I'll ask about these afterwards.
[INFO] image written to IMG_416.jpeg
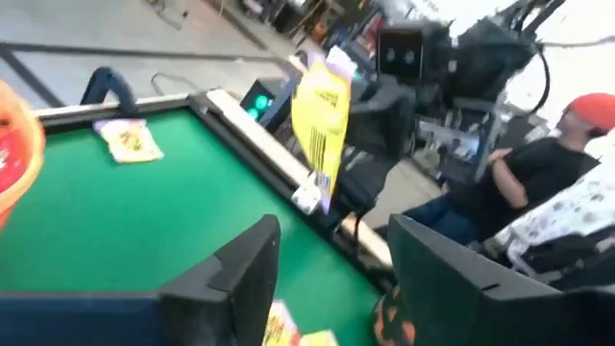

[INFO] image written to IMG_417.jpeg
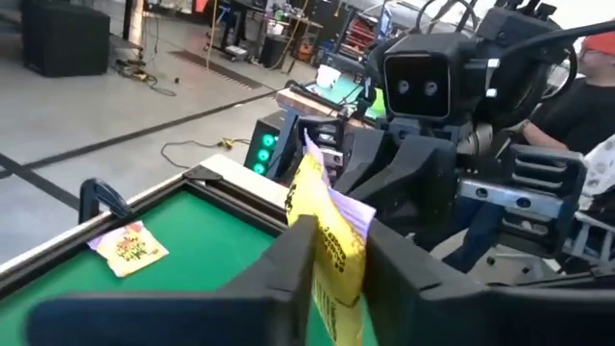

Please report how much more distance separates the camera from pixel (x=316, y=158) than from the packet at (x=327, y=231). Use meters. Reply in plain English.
The distance from the camera to pixel (x=316, y=158) minus the distance to the packet at (x=327, y=231) comes out to 0.023 m.
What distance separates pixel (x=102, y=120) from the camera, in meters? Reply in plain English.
From the lens, pixel (x=102, y=120) is about 2.452 m away.
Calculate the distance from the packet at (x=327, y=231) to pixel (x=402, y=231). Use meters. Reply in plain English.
The distance of the packet at (x=327, y=231) from pixel (x=402, y=231) is about 0.097 m.
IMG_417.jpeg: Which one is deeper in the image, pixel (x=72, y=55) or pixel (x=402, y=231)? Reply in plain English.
Ranking pixel (x=402, y=231) and pixel (x=72, y=55) by depth, the farther comes out as pixel (x=72, y=55).
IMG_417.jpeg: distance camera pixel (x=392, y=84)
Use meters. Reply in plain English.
Measured from the camera, pixel (x=392, y=84) is 0.209 m away.
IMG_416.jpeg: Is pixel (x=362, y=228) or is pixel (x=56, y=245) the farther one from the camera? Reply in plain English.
Of pixel (x=362, y=228) and pixel (x=56, y=245), the more distant from the viewpoint is pixel (x=362, y=228).
